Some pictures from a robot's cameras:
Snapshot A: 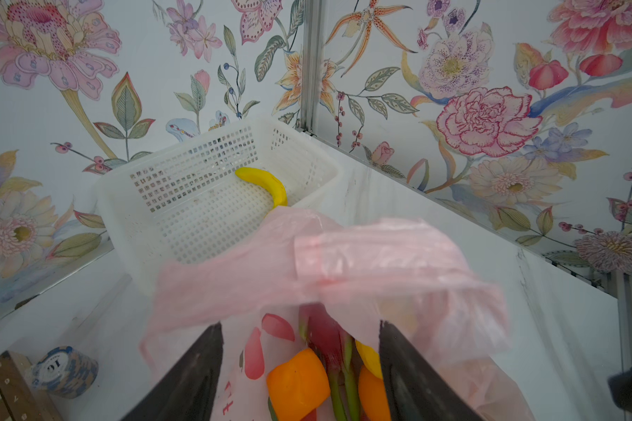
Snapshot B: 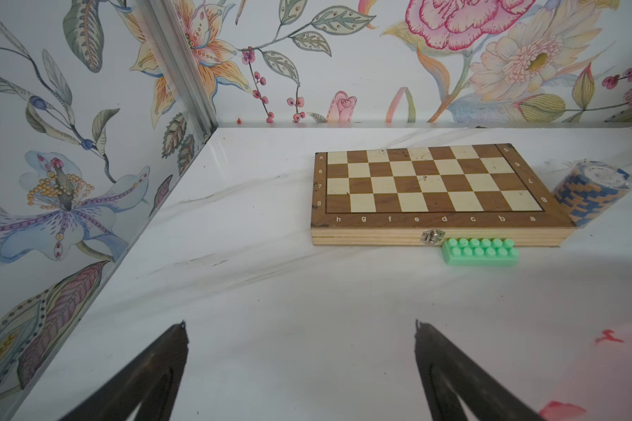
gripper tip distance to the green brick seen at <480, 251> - 8.0 inches
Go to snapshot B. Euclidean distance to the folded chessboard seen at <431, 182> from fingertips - 8.9 inches
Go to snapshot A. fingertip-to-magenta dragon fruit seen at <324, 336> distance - 8.6 inches
